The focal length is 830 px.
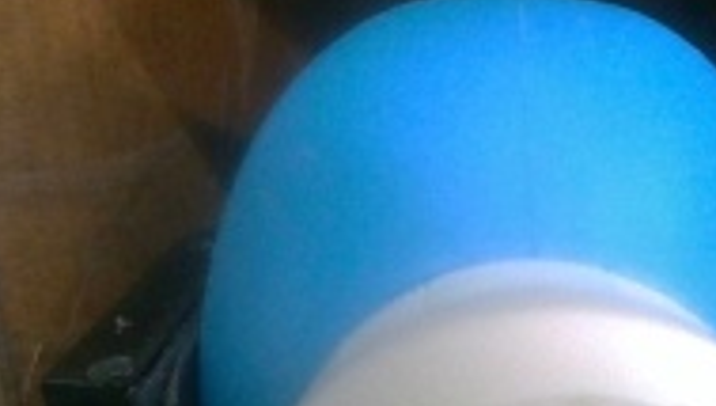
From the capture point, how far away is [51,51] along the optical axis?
0.082 metres

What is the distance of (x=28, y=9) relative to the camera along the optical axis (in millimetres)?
80

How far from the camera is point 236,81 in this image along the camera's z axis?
11.4 cm

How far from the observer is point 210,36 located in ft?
0.369

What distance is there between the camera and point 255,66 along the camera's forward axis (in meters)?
0.124

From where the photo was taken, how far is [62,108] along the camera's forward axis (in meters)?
0.083

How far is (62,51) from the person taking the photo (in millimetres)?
84
